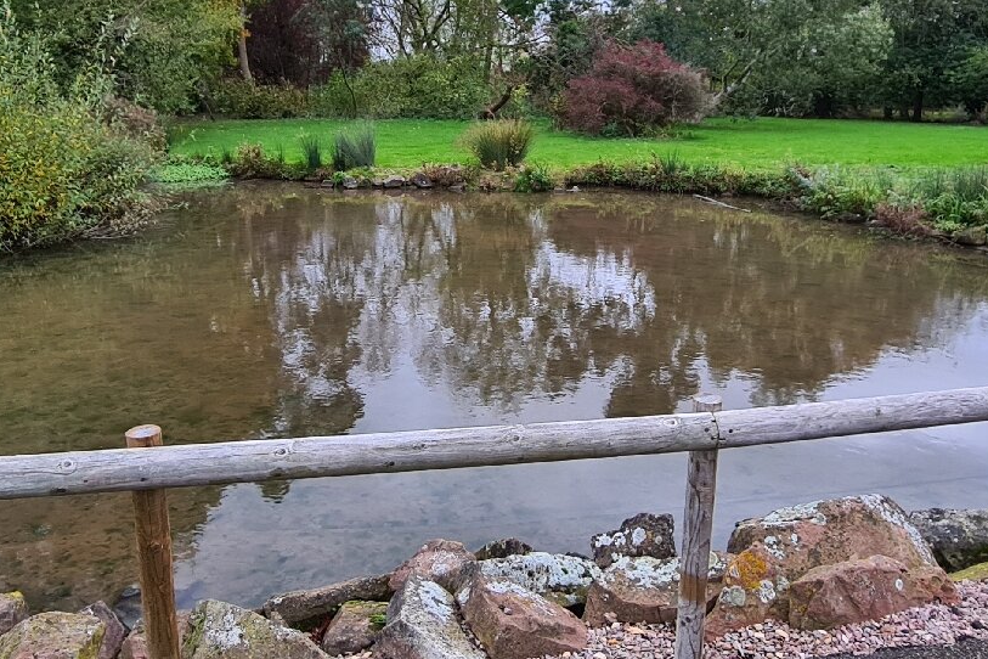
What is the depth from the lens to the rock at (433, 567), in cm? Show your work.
Opposite edges: (390, 573), (471, 574)
True size parallel to the image plane: about 29.8 cm
Size in the image = sqrt((471 - 390)^2 + (574 - 573)^2) = 81 px
Focal length: about 890 px
Distance = focal length * true size / size in the image = 890 * 29.8 / 81 = 327.4 cm
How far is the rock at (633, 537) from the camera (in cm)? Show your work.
Opposite edges: (591, 545), (674, 532)
True size parallel to the image plane: about 32.2 cm
Size in the image = sqrt((674 - 591)^2 + (545 - 532)^2) = 84 px
Distance = focal length * true size / size in the image = 890 * 32.2 / 84 = 341.2 cm
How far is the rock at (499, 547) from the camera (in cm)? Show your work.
Opposite edges: (473, 555), (531, 545)
True size parallel to the image plane: about 22.8 cm
Size in the image = sqrt((531 - 473)^2 + (555 - 545)^2) = 59 px
Distance = focal length * true size / size in the image = 890 * 22.8 / 59 = 343.9 cm
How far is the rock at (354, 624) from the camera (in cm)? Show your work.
Opposite edges: (326, 627), (384, 627)
True size parallel to the image plane: about 19.0 cm
Size in the image = 384 - 326 = 58 px
Distance = focal length * true size / size in the image = 890 * 19.0 / 58 = 291.6 cm
